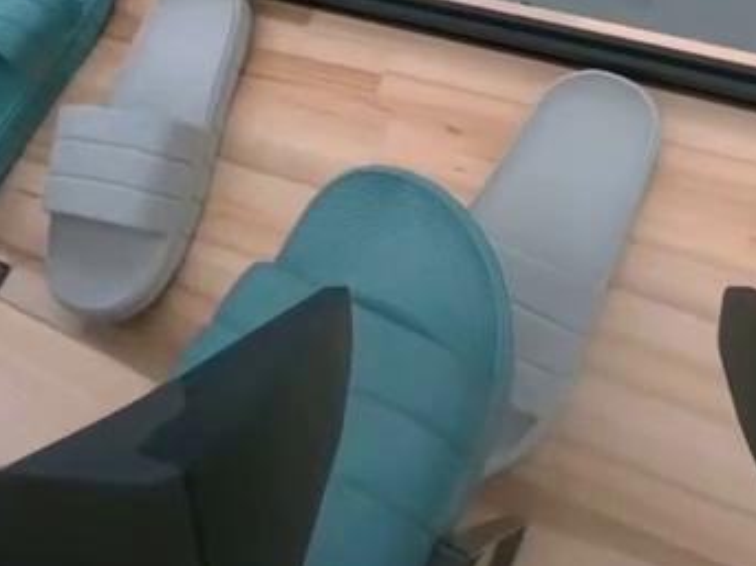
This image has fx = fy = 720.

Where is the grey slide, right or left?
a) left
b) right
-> a
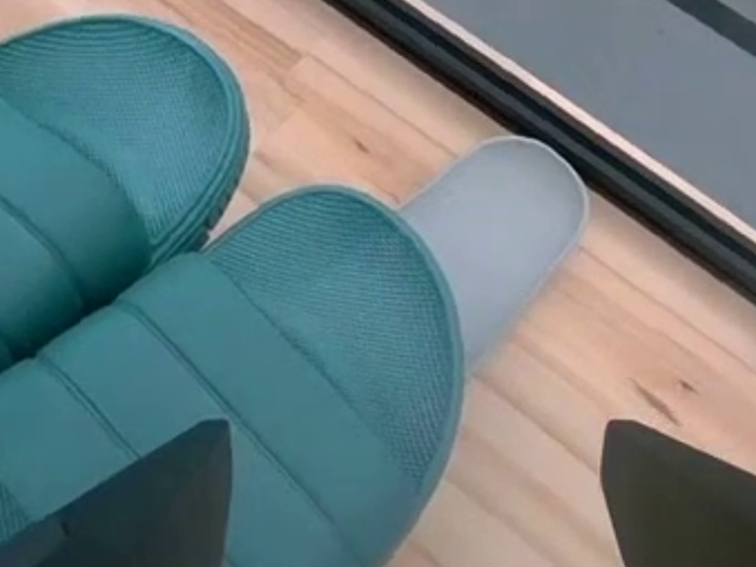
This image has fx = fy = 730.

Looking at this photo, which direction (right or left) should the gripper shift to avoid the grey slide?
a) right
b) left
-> b
